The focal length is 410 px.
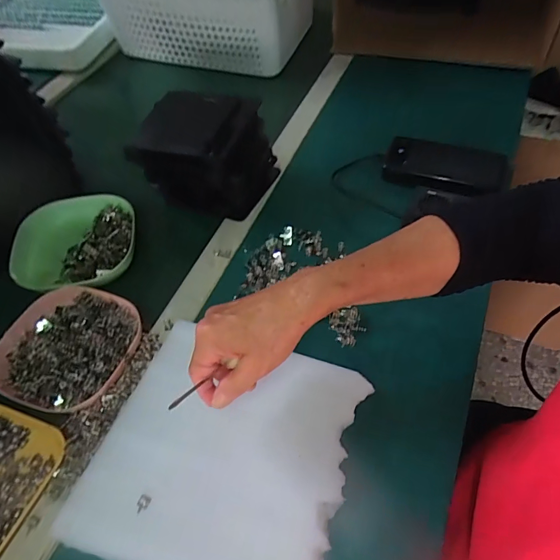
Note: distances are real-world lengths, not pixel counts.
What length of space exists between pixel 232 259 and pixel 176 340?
129mm

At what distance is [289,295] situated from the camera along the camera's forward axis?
1.001ft

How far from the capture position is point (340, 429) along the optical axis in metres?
0.354

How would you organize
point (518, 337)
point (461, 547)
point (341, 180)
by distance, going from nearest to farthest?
point (461, 547) → point (341, 180) → point (518, 337)

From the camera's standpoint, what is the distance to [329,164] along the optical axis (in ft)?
2.175

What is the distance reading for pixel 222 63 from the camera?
2.579 ft

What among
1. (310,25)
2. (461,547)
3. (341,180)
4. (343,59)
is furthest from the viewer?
(310,25)

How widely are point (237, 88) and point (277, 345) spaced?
658mm

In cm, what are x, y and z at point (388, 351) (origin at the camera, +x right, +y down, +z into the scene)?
(11.3, 7.6, 40.6)

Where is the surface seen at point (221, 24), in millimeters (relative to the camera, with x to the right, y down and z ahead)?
(-89, -398, 725)

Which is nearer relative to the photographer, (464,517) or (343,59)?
(464,517)

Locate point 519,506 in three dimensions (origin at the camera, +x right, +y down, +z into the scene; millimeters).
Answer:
(166, 157, 249)

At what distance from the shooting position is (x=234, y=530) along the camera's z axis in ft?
1.016

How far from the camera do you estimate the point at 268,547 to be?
300 mm

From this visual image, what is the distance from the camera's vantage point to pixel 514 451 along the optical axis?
304mm

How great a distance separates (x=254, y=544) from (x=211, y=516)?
4.2 cm

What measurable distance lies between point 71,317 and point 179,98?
0.999 ft

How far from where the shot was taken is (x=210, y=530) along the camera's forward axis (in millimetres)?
311

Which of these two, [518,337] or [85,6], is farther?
[518,337]

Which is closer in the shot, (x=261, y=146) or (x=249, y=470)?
(x=249, y=470)

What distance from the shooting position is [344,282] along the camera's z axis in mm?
302

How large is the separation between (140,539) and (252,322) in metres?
0.200

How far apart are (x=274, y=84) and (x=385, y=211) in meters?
0.441
